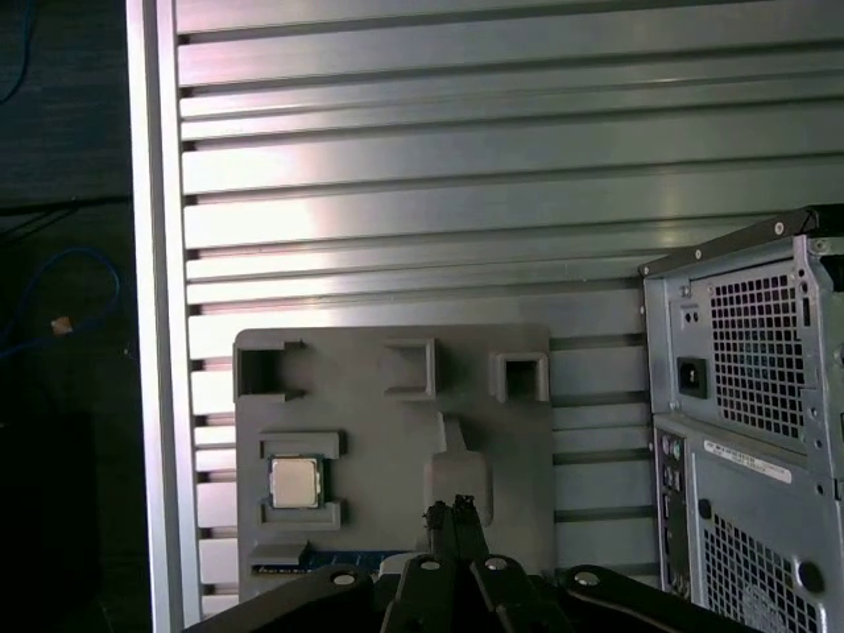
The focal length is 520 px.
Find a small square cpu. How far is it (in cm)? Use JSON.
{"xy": [294, 475], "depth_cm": 34.8}
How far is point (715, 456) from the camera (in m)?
0.27
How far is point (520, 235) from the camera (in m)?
0.37
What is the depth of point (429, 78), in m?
0.37
